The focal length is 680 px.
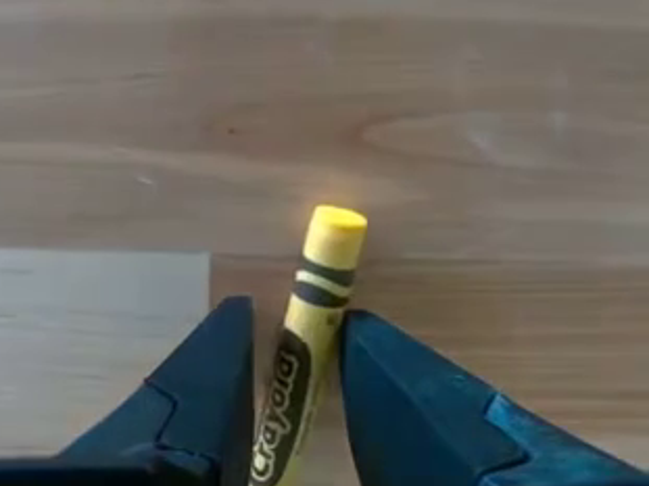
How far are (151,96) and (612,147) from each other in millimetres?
70

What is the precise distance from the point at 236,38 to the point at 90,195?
0.033 meters

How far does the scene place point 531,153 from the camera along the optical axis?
10.6cm

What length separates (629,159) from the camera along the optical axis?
0.356 ft

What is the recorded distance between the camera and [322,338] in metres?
0.108

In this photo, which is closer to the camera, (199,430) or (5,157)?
(199,430)

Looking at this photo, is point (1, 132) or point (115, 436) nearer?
point (115, 436)

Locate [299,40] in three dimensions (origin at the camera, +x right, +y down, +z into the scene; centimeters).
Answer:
(-0.4, -2.9, 9.7)

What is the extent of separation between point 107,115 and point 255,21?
2.6cm

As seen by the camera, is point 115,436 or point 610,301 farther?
point 610,301

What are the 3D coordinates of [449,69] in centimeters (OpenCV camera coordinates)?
(1.8, -2.5, 10.1)

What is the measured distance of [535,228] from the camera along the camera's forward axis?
0.111 metres

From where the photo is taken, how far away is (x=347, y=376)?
0.325 feet

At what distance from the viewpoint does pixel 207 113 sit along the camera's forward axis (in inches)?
3.89

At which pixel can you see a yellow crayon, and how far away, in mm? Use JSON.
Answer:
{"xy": [301, 361], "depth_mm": 109}

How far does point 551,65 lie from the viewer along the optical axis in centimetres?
10.2

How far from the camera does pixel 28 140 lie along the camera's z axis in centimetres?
9.7

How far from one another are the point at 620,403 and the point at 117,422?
92mm
